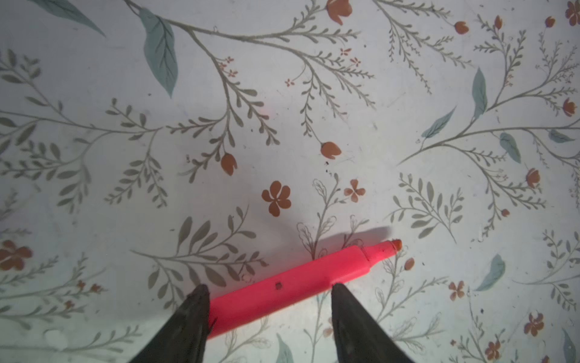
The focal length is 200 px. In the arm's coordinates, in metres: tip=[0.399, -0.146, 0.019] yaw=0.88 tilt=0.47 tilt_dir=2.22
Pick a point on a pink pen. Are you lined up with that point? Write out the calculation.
Pink pen: at (291, 290)
Spot straight below the gripper: (269, 287)
Offset right in the picture ≈ 0.012 m
Offset up in the picture ≈ -0.002 m
Picture right, in the arm's axes = (cos(yaw), sin(yaw)) = (cos(0.88), sin(0.88)) = (0.637, 0.771)
Picture up, in the arm's axes = (-sin(yaw), cos(yaw)) = (-0.771, 0.637)
Move = offset right * picture right + offset up * picture up = 0.012 * (0.637, 0.771) + (-0.002) * (-0.771, 0.637) = (0.009, 0.008) m
Goal = tip + move = (0.399, -0.146) + (0.009, 0.008) = (0.408, -0.138) m
Length of the move = sqrt(0.009^2 + 0.008^2) = 0.012 m
Lined up (within 0.02 m)? 0.012 < 0.02, so yes
